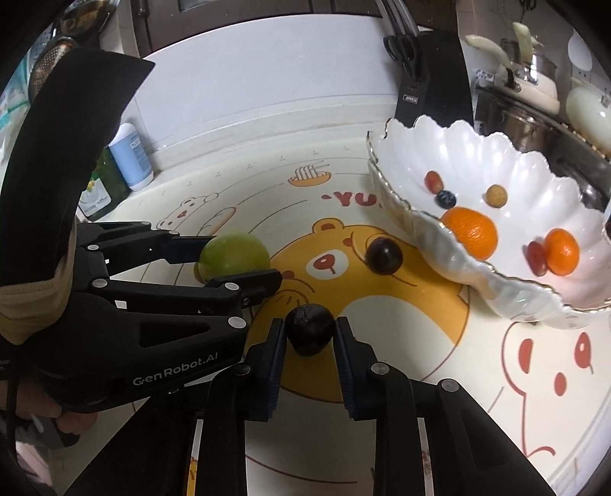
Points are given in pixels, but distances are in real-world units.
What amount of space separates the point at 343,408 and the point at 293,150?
348 mm

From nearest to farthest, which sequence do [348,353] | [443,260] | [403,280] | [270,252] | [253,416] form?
1. [253,416]
2. [348,353]
3. [443,260]
4. [403,280]
5. [270,252]

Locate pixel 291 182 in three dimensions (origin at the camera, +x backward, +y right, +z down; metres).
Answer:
(-0.271, -0.021, -0.095)

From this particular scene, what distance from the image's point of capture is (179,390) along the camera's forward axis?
0.214 feet

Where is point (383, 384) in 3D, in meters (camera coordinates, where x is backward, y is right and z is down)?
(-0.067, 0.025, 0.040)

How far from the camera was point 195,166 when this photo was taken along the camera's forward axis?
0.365 m

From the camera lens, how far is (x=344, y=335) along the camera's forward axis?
10.0cm

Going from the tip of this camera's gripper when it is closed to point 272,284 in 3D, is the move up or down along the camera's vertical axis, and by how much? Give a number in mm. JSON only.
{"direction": "up", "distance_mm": 23}

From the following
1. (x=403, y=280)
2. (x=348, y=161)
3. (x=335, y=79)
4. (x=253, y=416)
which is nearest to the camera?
(x=253, y=416)

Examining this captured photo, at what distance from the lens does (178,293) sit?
0.086m

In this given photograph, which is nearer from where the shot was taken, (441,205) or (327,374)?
(327,374)

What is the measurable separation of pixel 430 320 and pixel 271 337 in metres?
0.106

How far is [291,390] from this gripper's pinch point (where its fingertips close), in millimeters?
40

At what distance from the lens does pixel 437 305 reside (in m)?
0.146

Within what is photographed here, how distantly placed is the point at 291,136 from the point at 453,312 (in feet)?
1.291

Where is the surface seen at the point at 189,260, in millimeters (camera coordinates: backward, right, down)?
(-150, -84, -2)

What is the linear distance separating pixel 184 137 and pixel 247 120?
131 mm

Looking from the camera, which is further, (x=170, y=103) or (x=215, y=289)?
(x=170, y=103)

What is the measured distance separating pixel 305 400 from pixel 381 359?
51 mm

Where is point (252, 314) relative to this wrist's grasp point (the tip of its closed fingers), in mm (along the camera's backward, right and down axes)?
(-29, -41, 0)

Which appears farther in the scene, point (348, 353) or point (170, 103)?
point (170, 103)

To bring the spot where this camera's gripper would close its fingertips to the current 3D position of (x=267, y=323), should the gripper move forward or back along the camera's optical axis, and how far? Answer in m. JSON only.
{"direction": "forward", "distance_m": 0.024}

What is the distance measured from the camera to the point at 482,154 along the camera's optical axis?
22.1 centimetres

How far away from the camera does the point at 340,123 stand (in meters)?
0.413

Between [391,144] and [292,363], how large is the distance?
8.41 inches

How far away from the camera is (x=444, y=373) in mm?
114

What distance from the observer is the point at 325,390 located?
0.394ft
